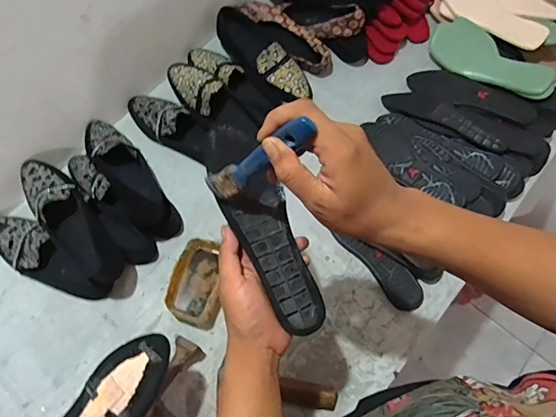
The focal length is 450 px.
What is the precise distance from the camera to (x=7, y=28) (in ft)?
1.905

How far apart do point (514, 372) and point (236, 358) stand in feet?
4.016

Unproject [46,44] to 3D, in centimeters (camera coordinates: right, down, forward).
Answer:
(-33.7, -23.7, 65.1)

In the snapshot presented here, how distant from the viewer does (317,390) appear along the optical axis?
661 mm

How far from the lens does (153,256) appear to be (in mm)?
775

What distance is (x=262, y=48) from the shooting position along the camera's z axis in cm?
90.0

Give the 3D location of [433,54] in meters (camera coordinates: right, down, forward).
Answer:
(0.323, -0.321, 0.961)

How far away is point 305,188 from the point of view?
0.352 metres

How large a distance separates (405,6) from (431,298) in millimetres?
604

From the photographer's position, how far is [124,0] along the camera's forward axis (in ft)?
2.401

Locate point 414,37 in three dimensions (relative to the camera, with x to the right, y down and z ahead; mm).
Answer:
(292, -368, 992)

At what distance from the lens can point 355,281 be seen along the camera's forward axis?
2.547 ft

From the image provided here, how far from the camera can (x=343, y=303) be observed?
76.3 cm

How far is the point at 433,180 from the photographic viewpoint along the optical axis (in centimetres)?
81.1

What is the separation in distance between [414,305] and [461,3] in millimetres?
646

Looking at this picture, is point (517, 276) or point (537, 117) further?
point (537, 117)

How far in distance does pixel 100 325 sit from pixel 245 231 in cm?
40.7

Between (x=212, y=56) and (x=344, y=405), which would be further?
(x=212, y=56)

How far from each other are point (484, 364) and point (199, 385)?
1037 millimetres

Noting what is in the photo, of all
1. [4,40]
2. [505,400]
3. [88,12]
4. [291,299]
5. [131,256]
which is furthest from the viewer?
[131,256]

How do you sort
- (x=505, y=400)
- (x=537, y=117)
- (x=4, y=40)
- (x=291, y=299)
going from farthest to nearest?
1. (x=537, y=117)
2. (x=4, y=40)
3. (x=291, y=299)
4. (x=505, y=400)

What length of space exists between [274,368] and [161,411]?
0.335 meters
